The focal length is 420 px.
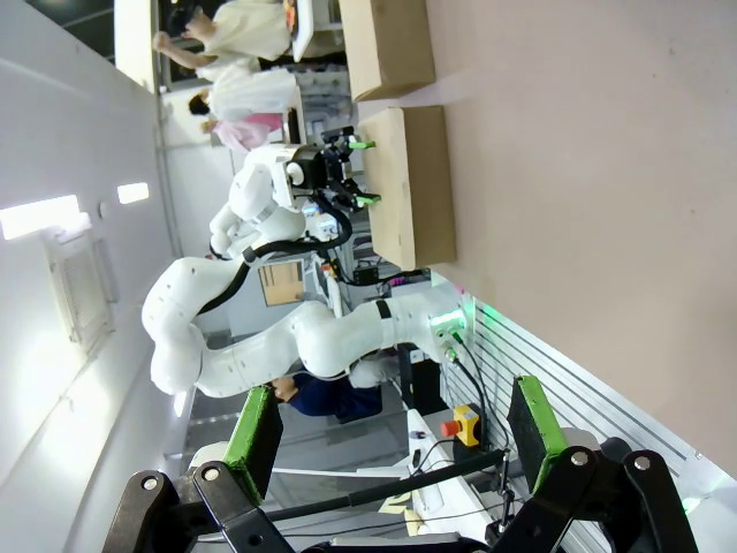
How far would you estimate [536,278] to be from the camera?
1.471 ft

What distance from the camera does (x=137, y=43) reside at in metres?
3.87

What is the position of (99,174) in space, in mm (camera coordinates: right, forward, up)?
(-2188, 2846, 896)

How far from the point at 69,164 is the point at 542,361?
3081 mm

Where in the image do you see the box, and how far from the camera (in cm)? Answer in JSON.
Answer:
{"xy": [415, 173], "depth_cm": 59.9}

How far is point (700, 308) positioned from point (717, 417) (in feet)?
0.28

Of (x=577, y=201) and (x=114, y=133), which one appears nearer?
(x=577, y=201)

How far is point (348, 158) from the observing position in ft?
2.33

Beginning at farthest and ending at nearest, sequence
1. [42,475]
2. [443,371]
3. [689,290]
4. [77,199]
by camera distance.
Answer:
[77,199], [42,475], [443,371], [689,290]

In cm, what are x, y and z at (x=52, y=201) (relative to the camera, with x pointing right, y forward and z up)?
(-199.8, 208.4, 52.9)

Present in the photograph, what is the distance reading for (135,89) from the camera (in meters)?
3.74

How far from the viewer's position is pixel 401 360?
8.356 feet

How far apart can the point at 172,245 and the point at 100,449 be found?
3.00 m

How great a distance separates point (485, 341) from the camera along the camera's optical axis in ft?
2.93

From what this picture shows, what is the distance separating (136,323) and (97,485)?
1581mm

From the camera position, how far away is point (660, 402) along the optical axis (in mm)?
285

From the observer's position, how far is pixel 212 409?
3853mm

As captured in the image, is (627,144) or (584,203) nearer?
(627,144)
